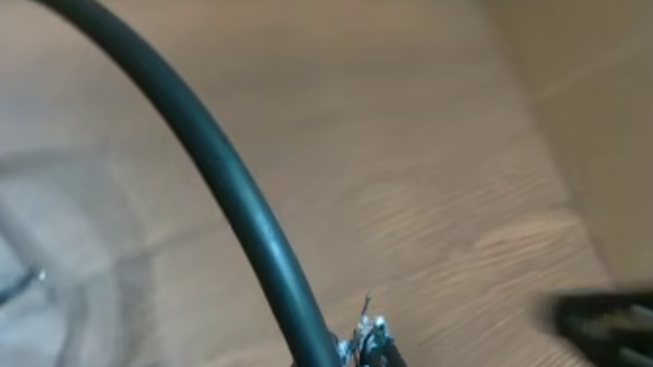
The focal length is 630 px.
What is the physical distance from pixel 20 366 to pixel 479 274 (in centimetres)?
51.3

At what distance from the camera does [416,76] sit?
851 millimetres

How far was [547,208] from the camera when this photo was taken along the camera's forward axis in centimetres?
91.1

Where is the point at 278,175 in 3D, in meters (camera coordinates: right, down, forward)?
(-0.049, -0.009, 0.668)

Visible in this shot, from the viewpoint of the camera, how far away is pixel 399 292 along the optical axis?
0.705 metres

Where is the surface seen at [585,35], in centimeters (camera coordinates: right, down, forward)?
(37.5, -21.3, 88.0)

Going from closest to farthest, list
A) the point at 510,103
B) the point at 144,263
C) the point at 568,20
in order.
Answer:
the point at 144,263 < the point at 568,20 < the point at 510,103

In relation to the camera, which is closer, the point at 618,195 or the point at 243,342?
the point at 243,342

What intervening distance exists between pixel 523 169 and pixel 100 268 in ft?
2.020

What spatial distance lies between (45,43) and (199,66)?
0.148 m

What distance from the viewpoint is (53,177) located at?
540mm

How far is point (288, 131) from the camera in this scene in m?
0.697

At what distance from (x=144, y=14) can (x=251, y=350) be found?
35.0 centimetres

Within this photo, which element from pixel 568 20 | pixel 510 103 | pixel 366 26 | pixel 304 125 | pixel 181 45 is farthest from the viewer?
pixel 510 103

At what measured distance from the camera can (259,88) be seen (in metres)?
0.695

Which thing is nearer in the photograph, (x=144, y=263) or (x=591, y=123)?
(x=144, y=263)

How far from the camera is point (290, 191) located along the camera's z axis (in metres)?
0.671

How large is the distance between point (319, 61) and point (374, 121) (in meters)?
0.099

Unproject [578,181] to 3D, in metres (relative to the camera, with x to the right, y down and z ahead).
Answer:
(0.384, -0.003, 0.944)

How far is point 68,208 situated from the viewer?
1.768ft

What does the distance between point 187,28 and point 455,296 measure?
0.431 meters

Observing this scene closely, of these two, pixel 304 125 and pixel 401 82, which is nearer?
pixel 304 125

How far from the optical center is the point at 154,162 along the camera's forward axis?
23.44 inches
